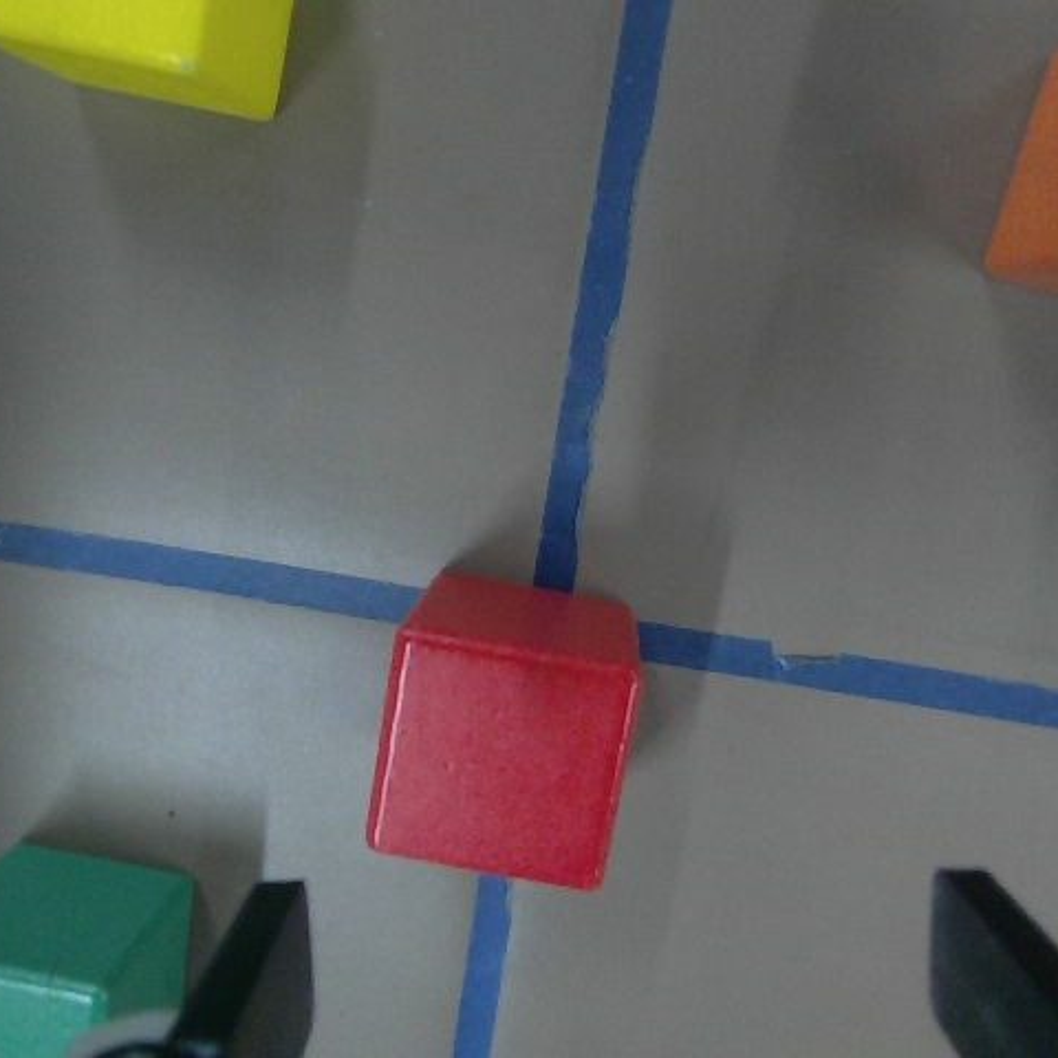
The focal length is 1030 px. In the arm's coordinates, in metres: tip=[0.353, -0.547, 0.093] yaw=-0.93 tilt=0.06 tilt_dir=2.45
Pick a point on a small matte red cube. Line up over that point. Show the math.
Small matte red cube: at (508, 728)
Going straight down, the gripper lands at: (611, 791)
Error right in the picture ≈ -0.020 m
Error up in the picture ≈ 0.014 m
Picture right, in the arm's axes = (cos(yaw), sin(yaw)) = (cos(-0.93), sin(-0.93)) = (0.598, -0.802)
Picture up, in the arm's axes = (-sin(yaw), cos(yaw)) = (0.802, 0.598)
Move = error right × picture right + error up × picture up = -0.020 × (0.598, -0.802) + 0.014 × (0.802, 0.598) = (-0.001, 0.024) m
Target = tip + move = (0.353, -0.547) + (-0.001, 0.024) = (0.352, -0.523) m
Length of the move = √((-0.001)² + 0.024²) = 0.024 m
Already lined up (within 0.02 m)? 0.024 ≥ 0.02, so no
